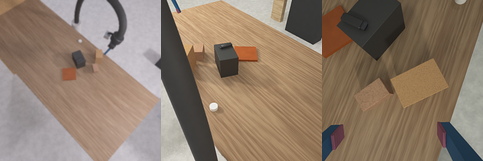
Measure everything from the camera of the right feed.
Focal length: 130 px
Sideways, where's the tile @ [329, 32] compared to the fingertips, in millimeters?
That's 169 millimeters to the left.
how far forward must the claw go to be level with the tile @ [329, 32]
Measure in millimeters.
248 millimeters ahead.
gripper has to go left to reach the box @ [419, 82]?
no
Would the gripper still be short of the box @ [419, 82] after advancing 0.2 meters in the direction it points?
no
